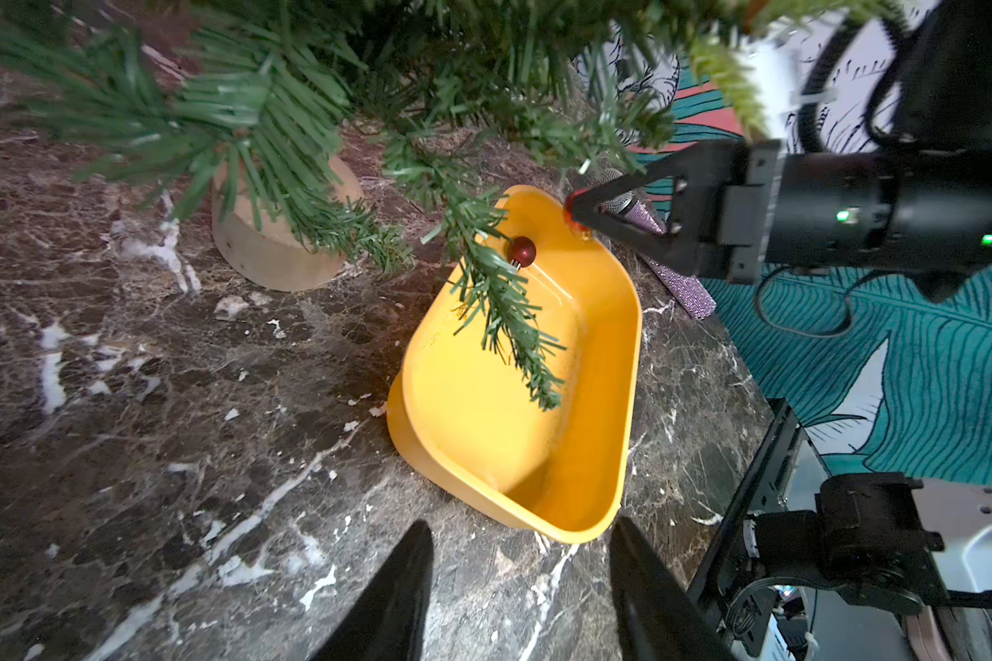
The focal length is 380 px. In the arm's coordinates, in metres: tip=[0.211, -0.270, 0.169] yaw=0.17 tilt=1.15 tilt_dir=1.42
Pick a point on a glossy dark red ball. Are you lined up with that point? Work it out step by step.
Glossy dark red ball: pixel (523, 249)
Spot straight below the gripper: (350, 564)
Gap right in the image: about 0.089 m
Gap up in the image: about 0.237 m
Image right, in the arm's axes = (cos(yaw), sin(yaw)) = (cos(0.17), sin(0.17)) = (0.986, 0.169)
Image up, in the arm's axes = (-sin(yaw), cos(yaw)) = (-0.169, 0.986)
Move = gap right * image right + gap up * image up = 0.089 * (0.986, 0.169) + 0.237 * (-0.169, 0.986) = (0.048, 0.249) m
Goal = tip + move = (0.211, -0.270) + (0.048, 0.249) = (0.259, -0.021) m
Distance to move = sqrt(0.048^2 + 0.249^2) = 0.254 m
Lined up (within 0.02 m)? 0.254 >= 0.02, so no
